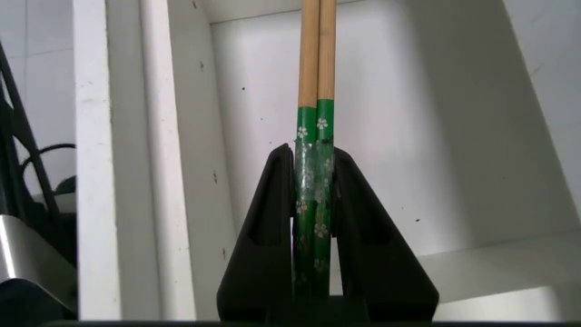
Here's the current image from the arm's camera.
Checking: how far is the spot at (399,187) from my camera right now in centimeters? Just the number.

29.5

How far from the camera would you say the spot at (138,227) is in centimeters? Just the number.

14.5

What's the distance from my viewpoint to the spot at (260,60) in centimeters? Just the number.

32.8

